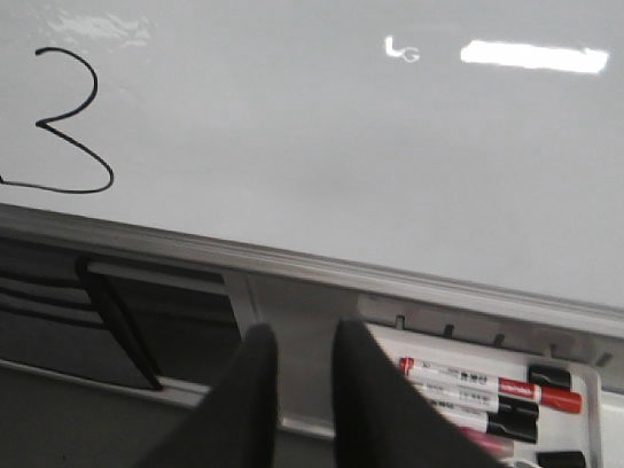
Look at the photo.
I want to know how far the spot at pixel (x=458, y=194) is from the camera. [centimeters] It's roughly 33.5 cm from the lens.
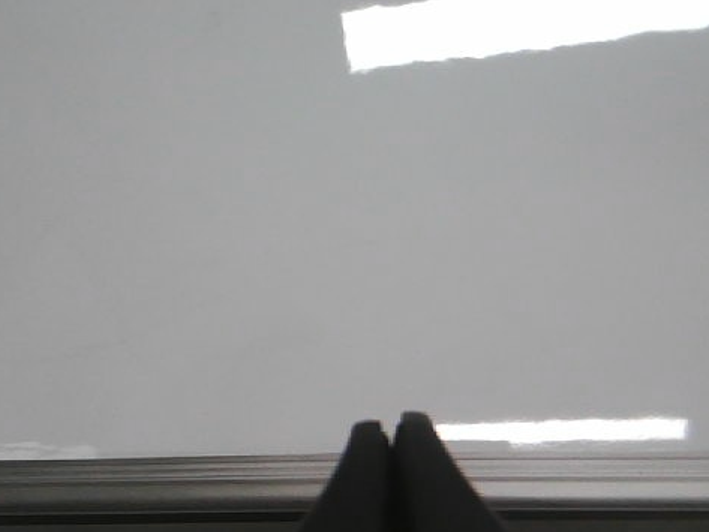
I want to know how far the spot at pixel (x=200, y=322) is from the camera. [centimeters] It's roughly 32.1 cm from the lens.
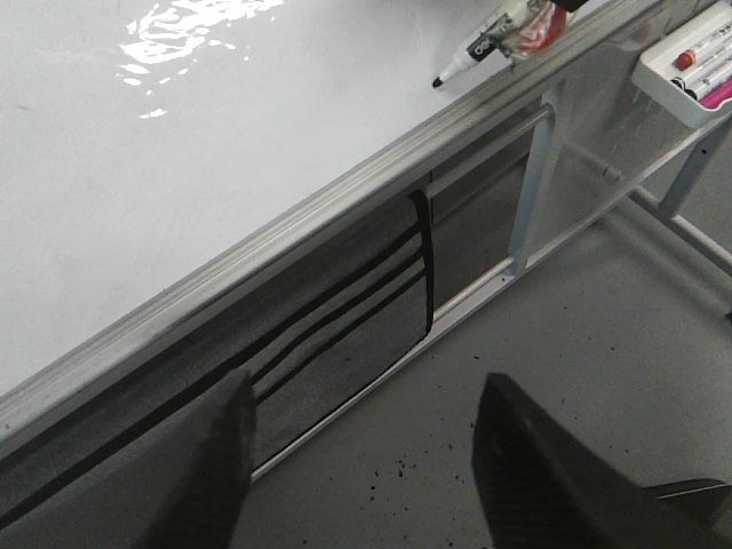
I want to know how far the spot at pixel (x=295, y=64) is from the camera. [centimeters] It's roughly 28.5 cm from the lens.
